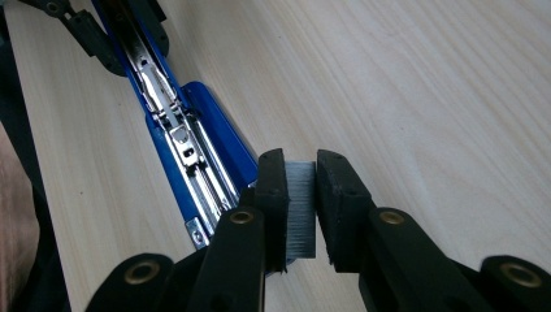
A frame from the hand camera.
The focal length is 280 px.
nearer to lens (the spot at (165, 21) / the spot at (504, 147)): the spot at (504, 147)
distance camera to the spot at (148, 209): 7.5 inches
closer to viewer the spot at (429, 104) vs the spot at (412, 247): the spot at (412, 247)
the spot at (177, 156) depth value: 6.5 inches
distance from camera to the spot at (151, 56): 6.9 inches
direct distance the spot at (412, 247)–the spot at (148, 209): 6.8 inches
